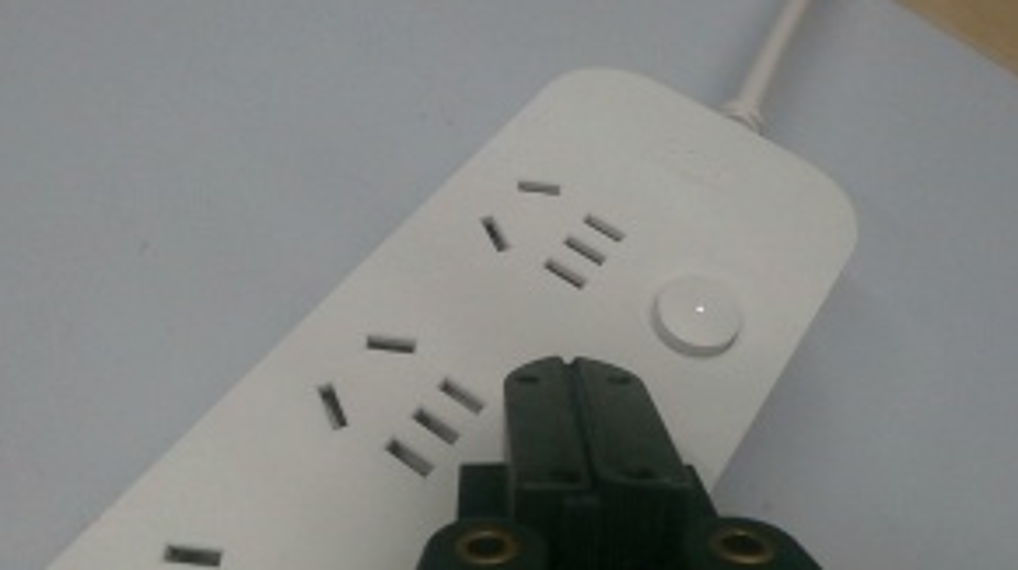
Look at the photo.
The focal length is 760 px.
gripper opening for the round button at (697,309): 15 millimetres.
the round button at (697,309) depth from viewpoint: 125 millimetres.
